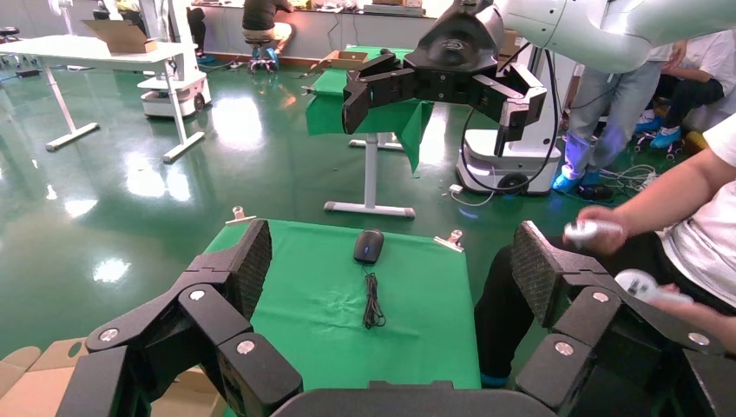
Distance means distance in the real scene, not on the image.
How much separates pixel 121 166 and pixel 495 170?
2.53 meters

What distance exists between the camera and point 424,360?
63.3 centimetres

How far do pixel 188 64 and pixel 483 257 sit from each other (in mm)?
3035

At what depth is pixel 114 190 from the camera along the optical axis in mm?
2374

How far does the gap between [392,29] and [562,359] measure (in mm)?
4819

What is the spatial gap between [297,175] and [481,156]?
1.24 m

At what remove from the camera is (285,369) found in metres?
0.08

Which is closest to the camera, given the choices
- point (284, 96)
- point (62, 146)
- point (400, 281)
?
point (400, 281)

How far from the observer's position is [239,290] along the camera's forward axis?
4.67 inches

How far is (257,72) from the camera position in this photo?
4.55 m

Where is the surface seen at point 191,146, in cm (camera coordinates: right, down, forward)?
(-137.8, -51.7, 291.6)

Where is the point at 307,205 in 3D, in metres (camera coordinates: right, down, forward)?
(-0.381, -0.047, 2.349)

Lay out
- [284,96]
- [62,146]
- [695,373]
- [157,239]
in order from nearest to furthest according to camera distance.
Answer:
[695,373] < [157,239] < [62,146] < [284,96]

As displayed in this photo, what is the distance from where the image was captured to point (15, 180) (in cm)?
240.1

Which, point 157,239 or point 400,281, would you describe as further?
point 157,239

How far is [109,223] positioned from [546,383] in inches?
99.55

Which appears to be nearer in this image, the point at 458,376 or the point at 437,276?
the point at 458,376

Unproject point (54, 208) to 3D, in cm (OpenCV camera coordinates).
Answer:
(-185.1, -2.9, 219.8)

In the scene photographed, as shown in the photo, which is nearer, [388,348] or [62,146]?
[388,348]

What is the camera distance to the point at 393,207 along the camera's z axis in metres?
2.26

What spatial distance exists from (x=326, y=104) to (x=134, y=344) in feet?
5.67

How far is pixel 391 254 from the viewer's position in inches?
33.21

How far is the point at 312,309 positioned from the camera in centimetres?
70.9
